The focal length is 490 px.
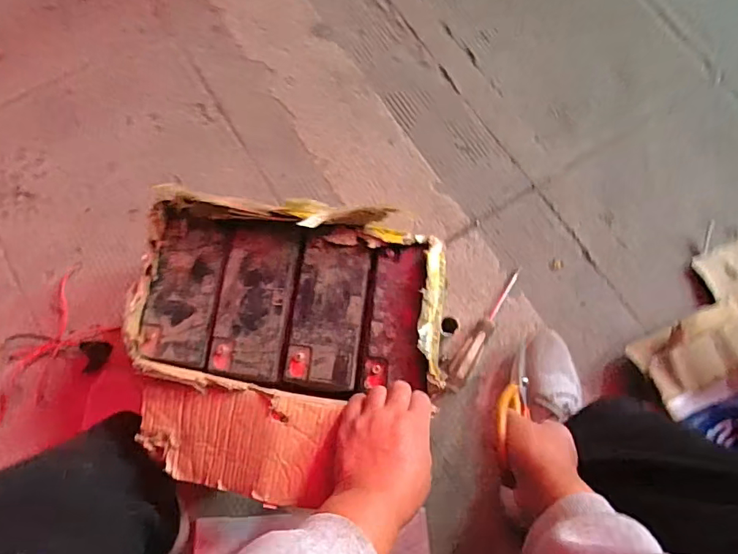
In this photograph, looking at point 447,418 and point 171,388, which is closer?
point 171,388

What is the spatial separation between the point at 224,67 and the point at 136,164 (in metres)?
0.220

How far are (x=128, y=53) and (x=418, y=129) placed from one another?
50.7 centimetres

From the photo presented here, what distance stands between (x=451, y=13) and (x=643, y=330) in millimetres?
602

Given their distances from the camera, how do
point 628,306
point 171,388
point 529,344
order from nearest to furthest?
point 171,388 → point 529,344 → point 628,306

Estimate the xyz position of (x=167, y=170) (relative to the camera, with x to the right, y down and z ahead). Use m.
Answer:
(-0.318, -0.168, 0.759)

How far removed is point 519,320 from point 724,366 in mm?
257

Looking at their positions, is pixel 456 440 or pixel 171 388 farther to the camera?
pixel 456 440

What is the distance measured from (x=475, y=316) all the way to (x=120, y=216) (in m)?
0.555

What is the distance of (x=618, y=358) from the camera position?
69.3 centimetres

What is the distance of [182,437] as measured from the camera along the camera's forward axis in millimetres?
485

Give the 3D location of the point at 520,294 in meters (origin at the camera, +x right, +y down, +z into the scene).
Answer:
(0.219, 0.025, 0.716)

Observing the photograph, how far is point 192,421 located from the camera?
48.3cm

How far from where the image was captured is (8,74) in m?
0.788

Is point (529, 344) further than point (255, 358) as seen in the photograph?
Yes

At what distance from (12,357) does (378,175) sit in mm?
589

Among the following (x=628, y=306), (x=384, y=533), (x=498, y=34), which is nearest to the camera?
(x=384, y=533)

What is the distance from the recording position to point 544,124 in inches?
31.43

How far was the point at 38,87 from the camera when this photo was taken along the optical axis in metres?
0.792

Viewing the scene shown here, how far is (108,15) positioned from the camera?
2.730ft

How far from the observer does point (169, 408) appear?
48.8 centimetres

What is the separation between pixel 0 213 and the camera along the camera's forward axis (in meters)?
0.726

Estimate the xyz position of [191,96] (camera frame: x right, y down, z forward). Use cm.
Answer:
(-29.4, -29.8, 79.8)
